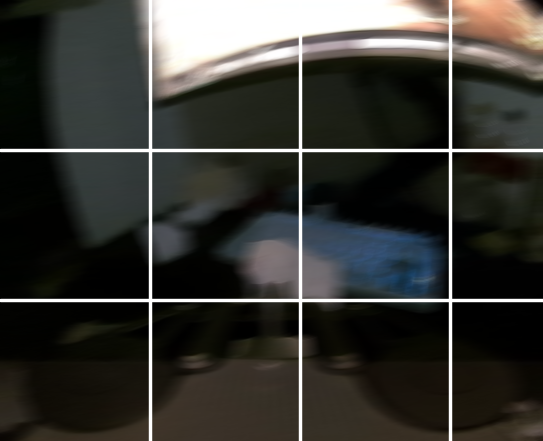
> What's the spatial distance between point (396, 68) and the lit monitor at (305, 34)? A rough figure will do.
4 inches
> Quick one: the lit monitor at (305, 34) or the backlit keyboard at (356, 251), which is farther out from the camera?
the backlit keyboard
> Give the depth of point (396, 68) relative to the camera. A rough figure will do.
8 inches
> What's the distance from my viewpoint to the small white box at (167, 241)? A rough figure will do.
16 inches
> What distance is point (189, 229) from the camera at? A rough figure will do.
19 inches
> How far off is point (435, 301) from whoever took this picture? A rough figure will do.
9 inches
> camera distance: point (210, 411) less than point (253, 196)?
yes
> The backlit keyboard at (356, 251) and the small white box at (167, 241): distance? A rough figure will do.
12 inches
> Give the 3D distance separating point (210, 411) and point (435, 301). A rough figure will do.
10 inches
